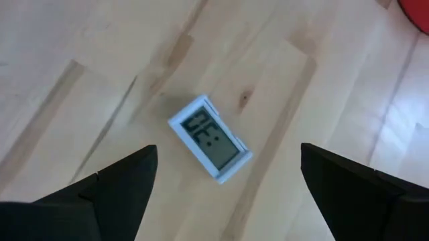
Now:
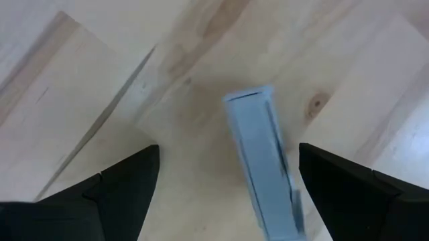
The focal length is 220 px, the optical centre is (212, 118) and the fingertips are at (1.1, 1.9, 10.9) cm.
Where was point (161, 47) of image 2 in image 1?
[140, 76]
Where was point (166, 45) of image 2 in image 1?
[144, 75]
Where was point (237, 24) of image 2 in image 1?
[187, 56]
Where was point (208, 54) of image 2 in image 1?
[172, 76]
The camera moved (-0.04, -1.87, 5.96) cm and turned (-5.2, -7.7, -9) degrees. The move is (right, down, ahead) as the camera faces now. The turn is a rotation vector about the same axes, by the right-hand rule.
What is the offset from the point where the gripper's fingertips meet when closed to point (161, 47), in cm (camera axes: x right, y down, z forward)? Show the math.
Same point in image 1: (140, 76)
Lens distortion: small
Without the rotation = (140, 76) rotated by (5.2, 7.7, 9) degrees = (179, 48)
Shift in x = 179 - 161 = 18 px
Pixels from centre = 179 - 212 = -33 px
Depth = (focal length * move right - pixels from centre * move ahead) / shift = (220 * (-0.04) - (-33) * 5.96) / 18 = (-8.8 - (-196.68)) / 18 = 187.88 / 18 = 10.4 cm
Right of the camera = (x - centre x) * depth / focal length = (161 - 212) * 10.4 / 220 = -2.4 cm
Down from the camera = (y - centre y) * depth / focal length = (47 - 118) * 10.4 / 220 = -3.4 cm
From the fingertips = (right, down, depth) - fingertips = (-2.4, -3.4, 10.4) - (1.1, 1.9, 10.9) = (-3.5, -5.3, -0.5) cm
Between the fingers? no
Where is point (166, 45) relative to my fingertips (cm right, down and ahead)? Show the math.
Same point in image 1: (144, 75)
Lens distortion: small
Without the rotation = (144, 75) rotated by (5.2, 7.7, 9) degrees = (183, 48)
Shift in x = 183 - 166 = 17 px
Pixels from centre = 183 - 212 = -29 px
Depth = (focal length * move right - pixels from centre * move ahead) / shift = (220 * (-0.04) - (-29) * 5.96) / 17 = (-8.8 - (-172.84)) / 17 = 164.04 / 17 = 9.6 cm
Right of the camera = (x - centre x) * depth / focal length = (166 - 212) * 9.6 / 220 = -2.0 cm
Down from the camera = (y - centre y) * depth / focal length = (45 - 118) * 9.6 / 220 = -3.2 cm
From the fingertips = (right, down, depth) - fingertips = (-2.0, -3.2, 9.6) - (1.1, 1.9, 10.9) = (-3.1, -5.1, -1.3) cm
Between the fingers? no
